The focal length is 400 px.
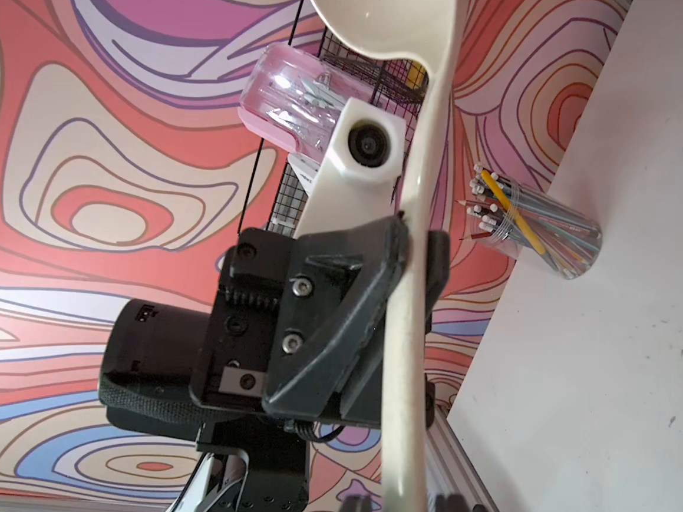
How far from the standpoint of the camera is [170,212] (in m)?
0.618

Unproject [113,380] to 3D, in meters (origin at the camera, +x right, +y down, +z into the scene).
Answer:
(-0.111, 0.059, 0.218)

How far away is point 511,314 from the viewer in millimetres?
600

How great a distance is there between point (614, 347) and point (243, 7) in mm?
594

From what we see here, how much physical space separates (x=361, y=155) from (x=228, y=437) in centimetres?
18.0

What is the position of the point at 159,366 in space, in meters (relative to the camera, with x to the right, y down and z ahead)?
(-0.093, 0.055, 0.225)

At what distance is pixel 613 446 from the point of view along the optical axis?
1.191ft

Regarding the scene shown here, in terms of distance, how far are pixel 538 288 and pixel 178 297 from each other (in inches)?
21.60

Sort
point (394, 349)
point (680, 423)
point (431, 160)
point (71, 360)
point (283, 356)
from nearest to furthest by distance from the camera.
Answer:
point (394, 349) < point (431, 160) < point (283, 356) < point (680, 423) < point (71, 360)

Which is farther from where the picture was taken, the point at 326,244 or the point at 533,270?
the point at 533,270

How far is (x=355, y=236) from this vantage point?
0.461 feet

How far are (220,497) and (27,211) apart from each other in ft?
1.657

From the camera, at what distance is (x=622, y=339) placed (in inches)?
15.56

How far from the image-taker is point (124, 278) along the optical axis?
64.2 centimetres

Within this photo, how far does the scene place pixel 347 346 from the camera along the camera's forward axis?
13.2 cm

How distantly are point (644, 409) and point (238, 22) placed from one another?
2.086ft

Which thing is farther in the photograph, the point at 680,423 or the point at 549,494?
the point at 549,494

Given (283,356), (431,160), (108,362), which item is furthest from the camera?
(108,362)

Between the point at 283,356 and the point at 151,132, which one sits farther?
the point at 151,132

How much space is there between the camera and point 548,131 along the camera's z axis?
64.8cm

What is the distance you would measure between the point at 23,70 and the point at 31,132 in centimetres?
6.5

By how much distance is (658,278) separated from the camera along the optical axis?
0.377 m

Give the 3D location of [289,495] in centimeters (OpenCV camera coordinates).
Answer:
(-3.3, 14.7, 25.8)
